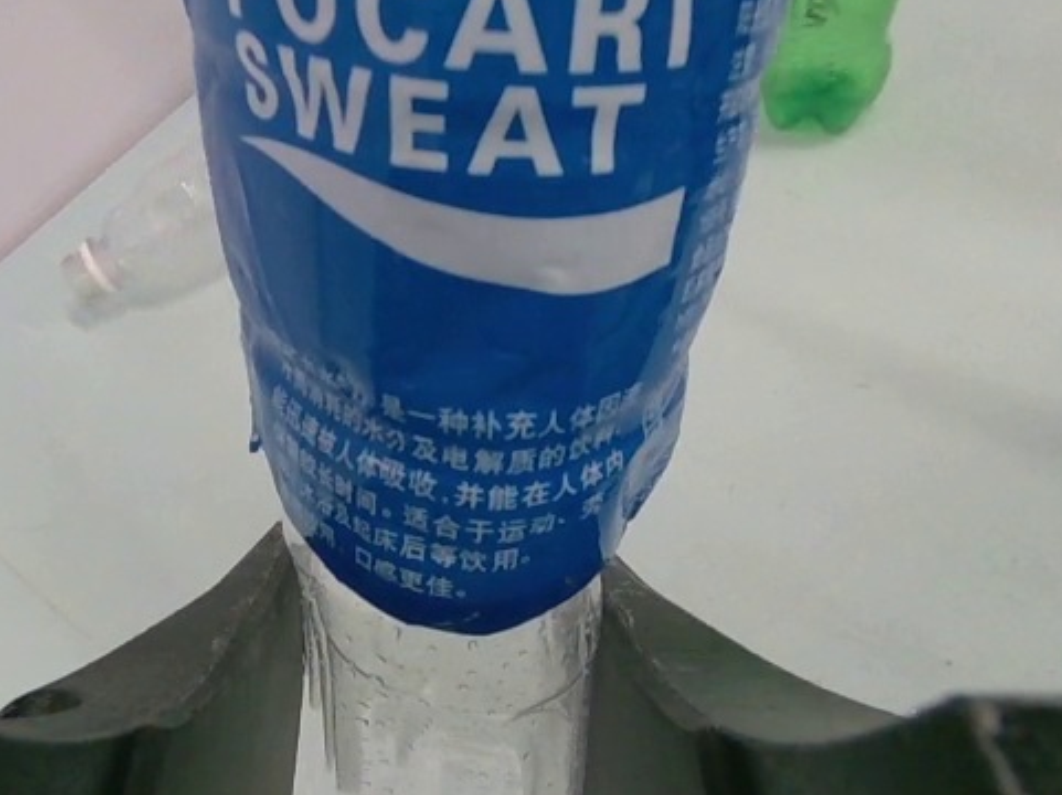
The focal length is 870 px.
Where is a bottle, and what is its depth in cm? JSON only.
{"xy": [155, 255], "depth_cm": 48.7}
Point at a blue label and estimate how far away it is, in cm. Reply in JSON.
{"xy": [478, 113], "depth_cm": 6.2}
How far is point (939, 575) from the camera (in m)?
0.306
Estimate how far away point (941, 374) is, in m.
0.347
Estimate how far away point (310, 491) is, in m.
0.094
